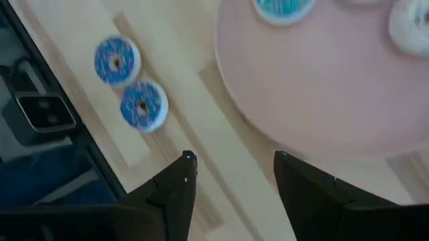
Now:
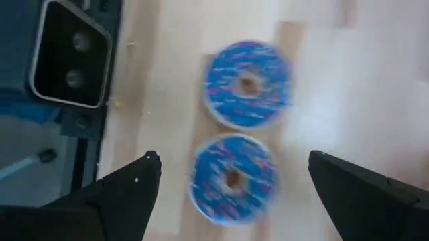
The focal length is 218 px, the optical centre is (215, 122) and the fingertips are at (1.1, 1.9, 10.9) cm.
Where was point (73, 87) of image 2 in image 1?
[54, 122]
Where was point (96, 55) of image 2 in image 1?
[55, 105]
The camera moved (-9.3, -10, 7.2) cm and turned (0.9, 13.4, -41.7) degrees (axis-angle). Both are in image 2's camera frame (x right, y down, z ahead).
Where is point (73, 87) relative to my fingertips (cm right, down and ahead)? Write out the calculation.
In image 1: (54, 122)
Lens distortion: small
Without the rotation = (54, 122) rotated by (-0.9, -13.4, 41.7) degrees = (16, -25)
Parallax in y = -25 − 87 = -112 px
Pixels from centre = -25 − 122 = -147 px
Depth = (focal length × move down − pixels from centre × move ahead) ÷ parallax = (218 × (-10) − (-147) × 7.2) ÷ (-112) = (-2180 − (-1058.4)) ÷ (-112) = -1121.6 ÷ (-112) = 10.0 cm
Right of the camera = (x − centre x) × depth ÷ focal length = (73 − 215) × 10.0 ÷ 218 = -6.5 cm
Down from the camera = (y − centre y) × depth ÷ focal length = (87 − 122) × 10.0 ÷ 218 = -1.6 cm
Offset = (right, down, depth) − fingertips = (-6.5, -1.6, 10.0) − (1.1, 1.9, 10.9) = (-7.6, -3.5, -0.9) cm
Would the fingertips close on that exact spot? no
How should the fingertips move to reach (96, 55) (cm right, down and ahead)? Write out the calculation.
In image 1: (55, 105)
Lens distortion: small
Without the rotation = (55, 105) rotated by (-0.9, -13.4, 41.7) degrees = (32, -38)
Parallax in y = -38 − 55 = -93 px
Pixels from centre = -38 − 122 = -160 px
Depth = (focal length × move down − pixels from centre × move ahead) ÷ parallax = (218 × (-10) − (-160) × 7.2) ÷ (-93) = (-2180 − (-1152)) ÷ (-93) = -1028 ÷ (-93) = 11.1 cm
Right of the camera = (x − centre x) × depth ÷ focal length = (96 − 215) × 11.1 ÷ 218 = -6.1 cm
Down from the camera = (y − centre y) × depth ÷ focal length = (55 − 122) × 11.1 ÷ 218 = -3.4 cm
Offset = (right, down, depth) − fingertips = (-6.1, -3.4, 11.1) − (1.1, 1.9, 10.9) = (-7.2, -5.3, 0.2) cm
Would the fingertips close on that exact spot? no
